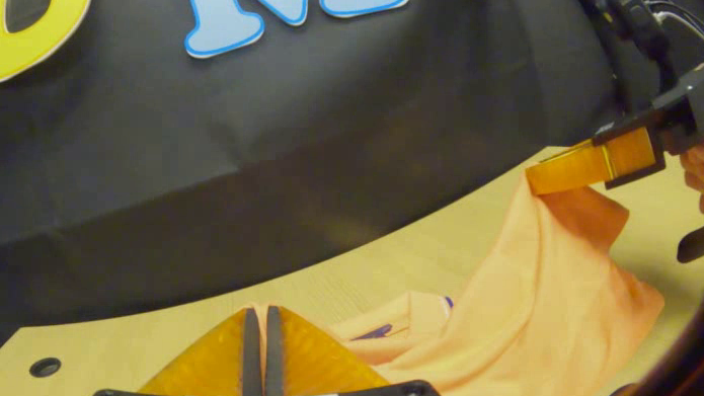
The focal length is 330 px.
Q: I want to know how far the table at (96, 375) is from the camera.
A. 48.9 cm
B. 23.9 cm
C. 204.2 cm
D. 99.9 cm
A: B
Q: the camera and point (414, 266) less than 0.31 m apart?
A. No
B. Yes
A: A
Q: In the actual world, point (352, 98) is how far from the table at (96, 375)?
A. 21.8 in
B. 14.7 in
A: A
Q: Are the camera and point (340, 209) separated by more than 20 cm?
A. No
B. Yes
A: B
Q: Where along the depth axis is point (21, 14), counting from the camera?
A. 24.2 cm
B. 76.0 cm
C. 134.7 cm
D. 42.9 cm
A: A
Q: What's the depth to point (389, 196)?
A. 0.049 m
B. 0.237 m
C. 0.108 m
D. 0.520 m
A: D
